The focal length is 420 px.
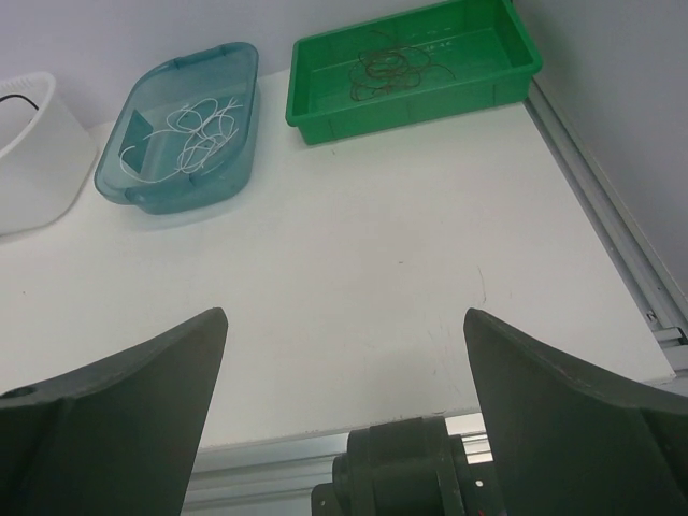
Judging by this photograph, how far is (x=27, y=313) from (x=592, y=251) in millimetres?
776

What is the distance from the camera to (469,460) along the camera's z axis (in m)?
0.361

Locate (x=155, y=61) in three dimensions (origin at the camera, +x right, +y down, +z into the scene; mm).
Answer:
(-372, -395, 813)

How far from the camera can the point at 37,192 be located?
0.690 metres

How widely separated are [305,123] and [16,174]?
0.461m

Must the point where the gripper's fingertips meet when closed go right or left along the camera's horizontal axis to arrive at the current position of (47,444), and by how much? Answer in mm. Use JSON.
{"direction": "left", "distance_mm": 41}

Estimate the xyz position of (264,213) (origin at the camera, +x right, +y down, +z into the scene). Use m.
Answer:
(-0.119, -0.075, 0.622)

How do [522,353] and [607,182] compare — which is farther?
[607,182]

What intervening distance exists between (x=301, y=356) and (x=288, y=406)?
0.187ft

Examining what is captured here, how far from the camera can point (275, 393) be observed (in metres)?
0.458

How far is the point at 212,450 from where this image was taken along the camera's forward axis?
0.439 metres

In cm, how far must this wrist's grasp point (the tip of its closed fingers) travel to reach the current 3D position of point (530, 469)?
7.7

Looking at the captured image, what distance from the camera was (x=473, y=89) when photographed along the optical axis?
598mm

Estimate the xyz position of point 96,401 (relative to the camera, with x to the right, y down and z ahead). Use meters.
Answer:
(-0.042, 0.023, 0.071)

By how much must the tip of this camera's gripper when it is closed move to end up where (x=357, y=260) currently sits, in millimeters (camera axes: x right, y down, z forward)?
(17, -21, 382)

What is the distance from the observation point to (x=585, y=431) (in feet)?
0.231

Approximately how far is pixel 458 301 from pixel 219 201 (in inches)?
15.63

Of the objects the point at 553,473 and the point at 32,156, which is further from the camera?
the point at 32,156

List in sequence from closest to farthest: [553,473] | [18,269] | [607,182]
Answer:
1. [553,473]
2. [607,182]
3. [18,269]

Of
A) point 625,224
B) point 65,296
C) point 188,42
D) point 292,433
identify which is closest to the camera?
point 292,433

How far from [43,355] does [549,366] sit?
26.48 inches

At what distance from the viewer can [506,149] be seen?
1.889ft

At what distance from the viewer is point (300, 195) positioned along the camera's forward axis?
24.67 inches

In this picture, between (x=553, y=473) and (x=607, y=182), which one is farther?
(x=607, y=182)

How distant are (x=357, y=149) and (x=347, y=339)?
318mm

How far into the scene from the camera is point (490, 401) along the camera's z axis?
116 millimetres

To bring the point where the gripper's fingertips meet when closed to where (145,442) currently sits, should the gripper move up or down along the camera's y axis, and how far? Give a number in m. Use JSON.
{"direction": "down", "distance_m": 0.020}
